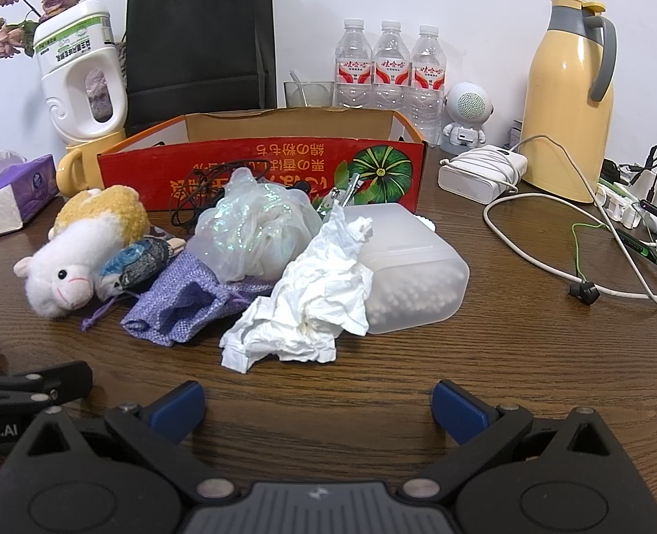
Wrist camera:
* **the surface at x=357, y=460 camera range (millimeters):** 127
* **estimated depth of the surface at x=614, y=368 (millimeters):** 162
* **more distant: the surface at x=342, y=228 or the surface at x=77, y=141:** surface at x=77, y=141
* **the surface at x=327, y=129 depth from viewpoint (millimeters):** 490
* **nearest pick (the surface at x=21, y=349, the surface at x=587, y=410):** surface at x=587, y=410
